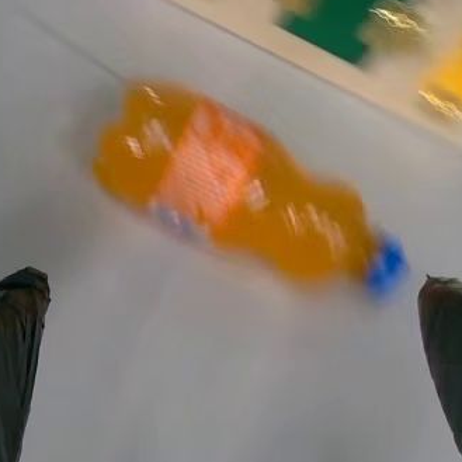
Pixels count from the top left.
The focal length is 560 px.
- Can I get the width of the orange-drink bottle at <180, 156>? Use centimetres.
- 5.2 cm
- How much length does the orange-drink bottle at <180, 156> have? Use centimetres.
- 14.3 cm
